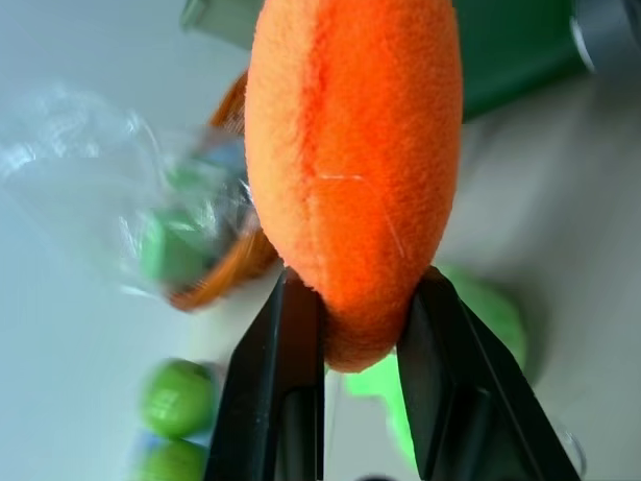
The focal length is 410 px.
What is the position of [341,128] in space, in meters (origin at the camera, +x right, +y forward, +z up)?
(0.003, 0.064, 0.017)

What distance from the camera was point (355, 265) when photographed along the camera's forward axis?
6.9 centimetres

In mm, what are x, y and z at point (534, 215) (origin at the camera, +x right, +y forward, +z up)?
(103, 197, 12)

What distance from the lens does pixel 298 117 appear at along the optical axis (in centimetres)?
6.5

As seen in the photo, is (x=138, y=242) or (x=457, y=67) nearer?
(x=457, y=67)

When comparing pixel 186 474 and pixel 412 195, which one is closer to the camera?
pixel 412 195

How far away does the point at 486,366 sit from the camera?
0.064 m

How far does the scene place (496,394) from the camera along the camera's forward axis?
0.203 ft

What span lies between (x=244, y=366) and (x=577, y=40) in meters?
0.152

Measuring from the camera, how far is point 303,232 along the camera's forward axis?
2.74 inches

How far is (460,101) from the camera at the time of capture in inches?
2.78

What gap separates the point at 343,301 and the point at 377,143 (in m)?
0.027

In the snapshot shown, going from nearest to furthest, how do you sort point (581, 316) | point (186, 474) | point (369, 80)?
1. point (369, 80)
2. point (581, 316)
3. point (186, 474)

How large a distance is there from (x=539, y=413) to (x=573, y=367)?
124mm

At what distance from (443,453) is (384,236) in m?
0.038

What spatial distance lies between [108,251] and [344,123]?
387 mm

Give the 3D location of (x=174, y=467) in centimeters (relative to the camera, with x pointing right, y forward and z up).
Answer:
(-13.2, 36.6, -20.6)

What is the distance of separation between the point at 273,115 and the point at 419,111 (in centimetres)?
2.3

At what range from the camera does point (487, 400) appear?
6.2cm

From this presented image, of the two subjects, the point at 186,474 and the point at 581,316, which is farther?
the point at 186,474

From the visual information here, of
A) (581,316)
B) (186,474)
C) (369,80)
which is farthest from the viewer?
(186,474)

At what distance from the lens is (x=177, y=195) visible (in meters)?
0.403

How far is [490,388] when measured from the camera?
62 millimetres
